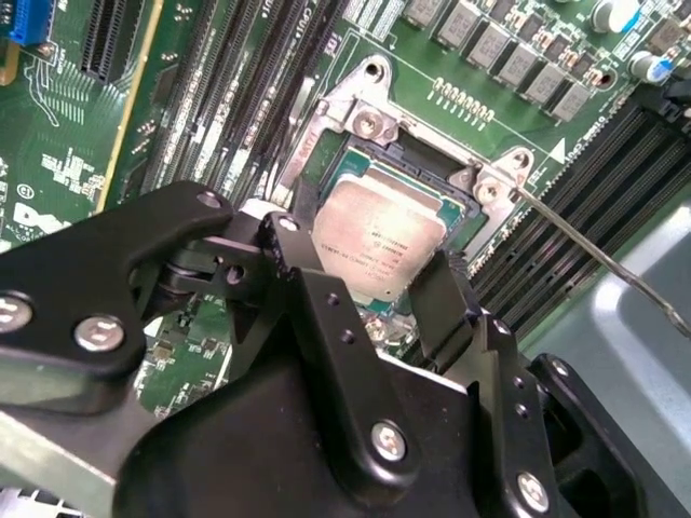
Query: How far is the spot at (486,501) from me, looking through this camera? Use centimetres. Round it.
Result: about 7 cm
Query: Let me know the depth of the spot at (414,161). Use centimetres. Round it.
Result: about 14 cm
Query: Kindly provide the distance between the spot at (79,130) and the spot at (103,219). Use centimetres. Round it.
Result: about 7 cm
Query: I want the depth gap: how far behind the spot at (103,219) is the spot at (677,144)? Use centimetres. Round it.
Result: about 5 cm
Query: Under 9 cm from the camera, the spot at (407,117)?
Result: no
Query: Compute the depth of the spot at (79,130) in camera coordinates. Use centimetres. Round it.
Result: about 13 cm
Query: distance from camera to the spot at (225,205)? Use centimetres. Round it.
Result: about 11 cm
